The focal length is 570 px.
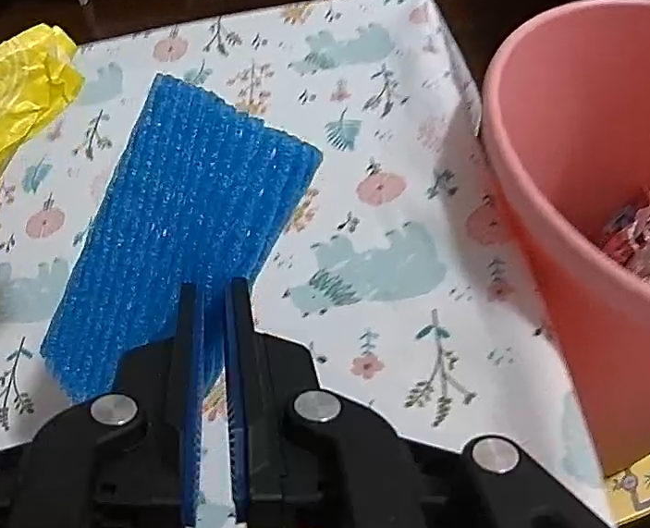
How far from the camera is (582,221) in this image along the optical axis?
39.2 cm

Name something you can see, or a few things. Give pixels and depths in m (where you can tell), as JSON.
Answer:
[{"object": "blue foam net sleeve", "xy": [193, 214]}, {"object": "small wrapper", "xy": [642, 242], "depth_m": 0.335}]

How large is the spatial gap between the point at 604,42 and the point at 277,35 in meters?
0.207

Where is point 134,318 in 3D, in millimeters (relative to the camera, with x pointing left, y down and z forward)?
(46, 14, 135)

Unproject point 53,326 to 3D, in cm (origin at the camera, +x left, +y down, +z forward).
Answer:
(7.5, 2.0, 14.7)

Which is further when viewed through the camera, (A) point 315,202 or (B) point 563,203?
(B) point 563,203

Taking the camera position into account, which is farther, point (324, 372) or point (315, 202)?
point (315, 202)

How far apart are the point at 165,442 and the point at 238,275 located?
54 millimetres

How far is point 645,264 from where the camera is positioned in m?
0.331

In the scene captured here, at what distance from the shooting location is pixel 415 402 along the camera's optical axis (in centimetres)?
20.0

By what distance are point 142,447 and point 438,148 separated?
0.223 m

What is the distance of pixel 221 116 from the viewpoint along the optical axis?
127 millimetres

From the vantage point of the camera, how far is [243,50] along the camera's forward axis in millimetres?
342

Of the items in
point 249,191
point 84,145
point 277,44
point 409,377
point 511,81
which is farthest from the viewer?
point 277,44

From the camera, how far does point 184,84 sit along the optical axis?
0.131 metres

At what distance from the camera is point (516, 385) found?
19.5cm

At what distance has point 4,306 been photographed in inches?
9.49

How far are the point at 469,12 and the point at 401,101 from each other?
106.5 centimetres
